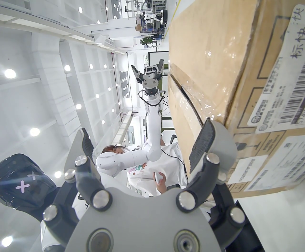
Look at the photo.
The box at (x=214, y=59) is at a depth of 0.09 meters.
From the viewpoint of this photo, point (x=43, y=90) is 3.83 meters away.
For point (x=116, y=63) versus point (x=49, y=21), closer to the camera is point (x=49, y=21).
